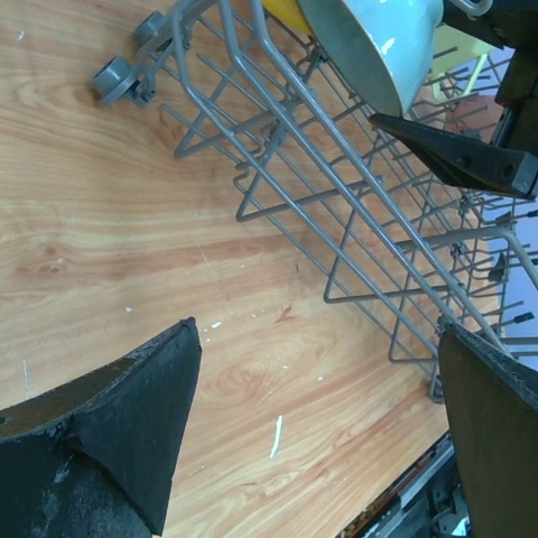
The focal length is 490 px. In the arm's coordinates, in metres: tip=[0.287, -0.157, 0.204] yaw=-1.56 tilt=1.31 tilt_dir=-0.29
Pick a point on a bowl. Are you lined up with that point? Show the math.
Bowl: at (372, 34)
Spot straight below the gripper: (64, 366)
Gap right in the picture ≈ 0.067 m
Gap up in the picture ≈ 0.173 m
Picture right, in the arm's axes = (cos(yaw), sin(yaw)) = (cos(-1.56), sin(-1.56)) = (0.011, -1.000)
Picture up, in the arm's axes = (-sin(yaw), cos(yaw)) = (1.000, 0.011)
Move = gap right · picture right + gap up · picture up = 0.067 · (0.011, -1.000) + 0.173 · (1.000, 0.011) = (0.174, -0.065) m
Goal = tip + move = (0.287, -0.157) + (0.174, -0.065) = (0.461, -0.222) m
Distance to move = √(0.174² + (-0.065)²) = 0.186 m
Lined up (within 0.02 m)? 0.186 ≥ 0.02, so no
